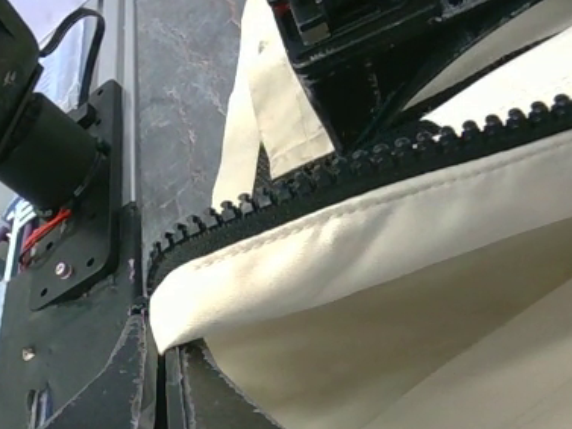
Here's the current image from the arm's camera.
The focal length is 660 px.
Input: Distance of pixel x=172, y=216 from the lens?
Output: 369 mm
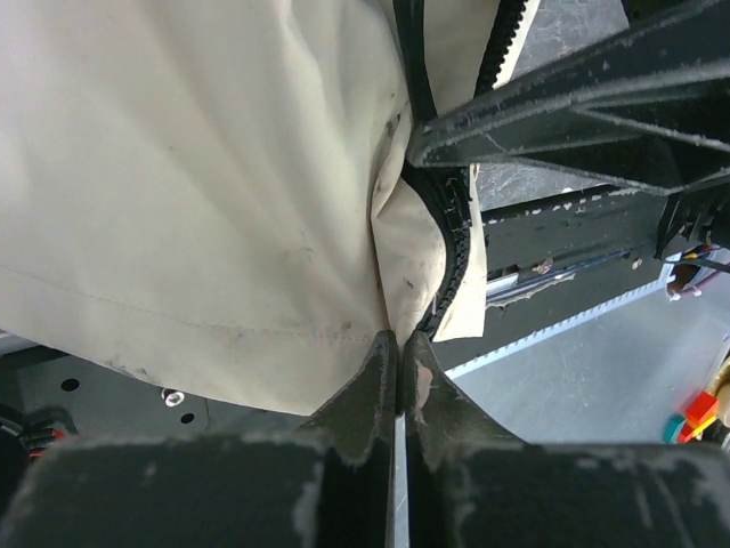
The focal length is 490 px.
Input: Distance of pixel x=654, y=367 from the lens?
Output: 601 mm
